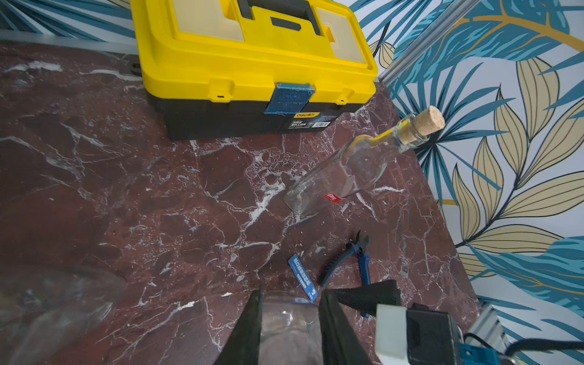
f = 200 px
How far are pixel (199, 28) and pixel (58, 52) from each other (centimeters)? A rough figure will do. About 27 cm
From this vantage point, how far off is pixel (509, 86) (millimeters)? About 493 mm
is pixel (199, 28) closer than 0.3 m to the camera Yes
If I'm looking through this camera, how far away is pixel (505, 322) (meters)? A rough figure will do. About 0.57 m
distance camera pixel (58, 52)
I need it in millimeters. About 311 mm
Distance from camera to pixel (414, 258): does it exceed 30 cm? Yes
